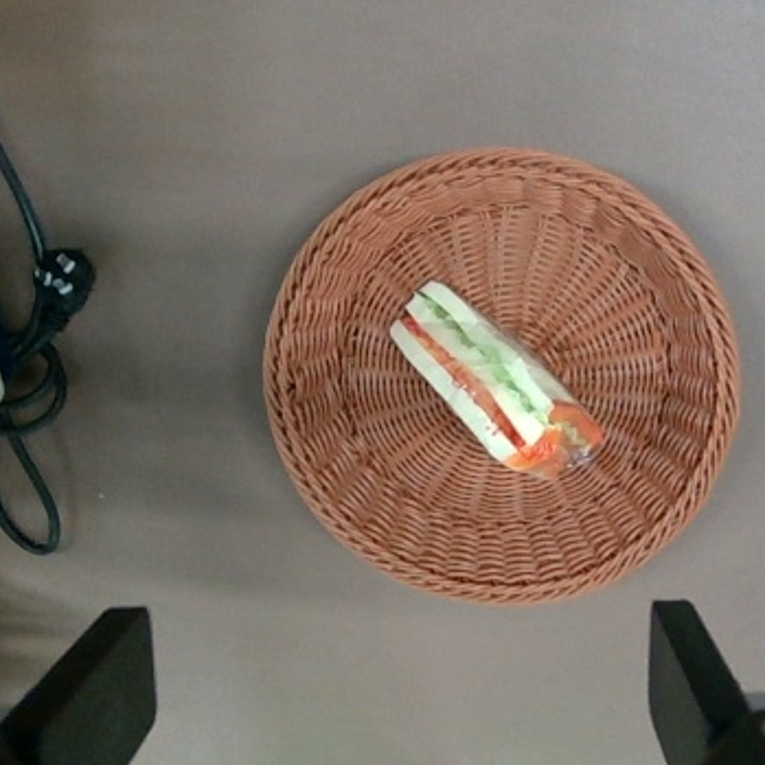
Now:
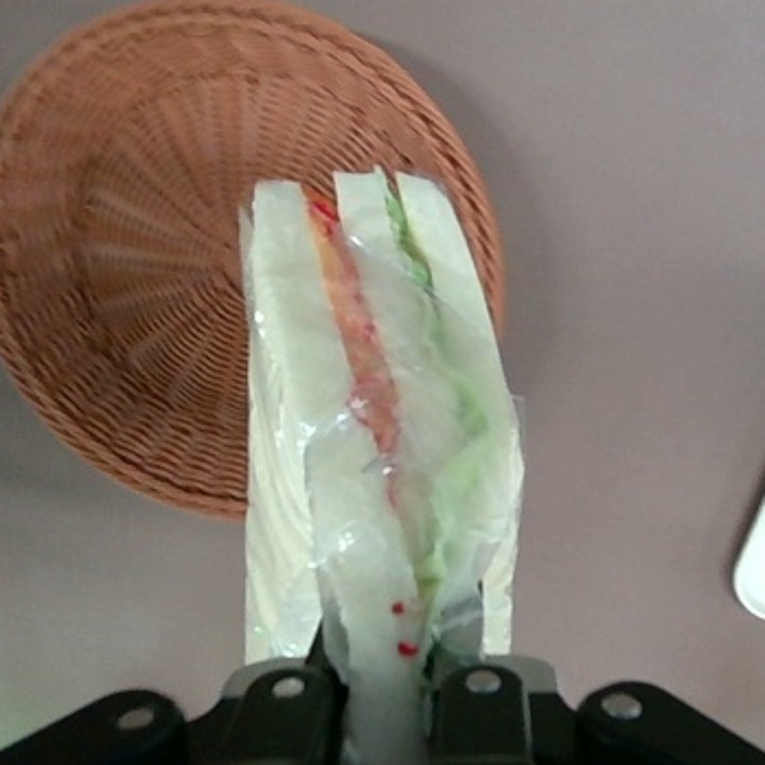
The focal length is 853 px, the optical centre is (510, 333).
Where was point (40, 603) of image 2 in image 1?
[301, 701]
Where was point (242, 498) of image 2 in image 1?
[509, 583]
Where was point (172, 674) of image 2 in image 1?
[424, 756]
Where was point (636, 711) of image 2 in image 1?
on the gripper
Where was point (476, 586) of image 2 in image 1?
moved
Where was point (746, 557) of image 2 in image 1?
out of view
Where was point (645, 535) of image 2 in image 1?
out of view
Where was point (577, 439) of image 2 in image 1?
out of view
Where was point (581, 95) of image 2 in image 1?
out of view
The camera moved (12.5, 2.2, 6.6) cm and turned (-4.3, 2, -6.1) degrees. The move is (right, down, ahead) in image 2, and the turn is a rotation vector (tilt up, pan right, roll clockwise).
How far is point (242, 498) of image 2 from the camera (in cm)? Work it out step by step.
Same point in image 1: (509, 583)
Lens distortion: small
Corrected for the turn = (509, 583) rotated by (4.3, -2, 6.1) degrees = (457, 512)
Parallax in x = 457 - 242 = 215 px
Pixels from centre = 457 - 510 = -53 px
Depth = (focal length * move right - pixels from centre * move ahead) / parallax = (853 * 12.5 - (-53) * 6.6) / 215 = (10662.5 - (-349.8)) / 215 = 11012.3 / 215 = 51.2 cm
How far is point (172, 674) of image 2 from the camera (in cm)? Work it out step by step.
Same point in image 1: (424, 756)
Lens distortion: small
Corrected for the turn = (424, 756) rotated by (4.3, -2, 6.1) degrees = (357, 668)
Parallax in x = 357 - 172 = 185 px
Pixels from centre = 357 - 510 = -153 px
Depth = (focal length * move right - pixels from centre * move ahead) / parallax = (853 * 12.5 - (-153) * 6.6) / 185 = (10662.5 - (-1009.8)) / 185 = 11672.3 / 185 = 63.1 cm
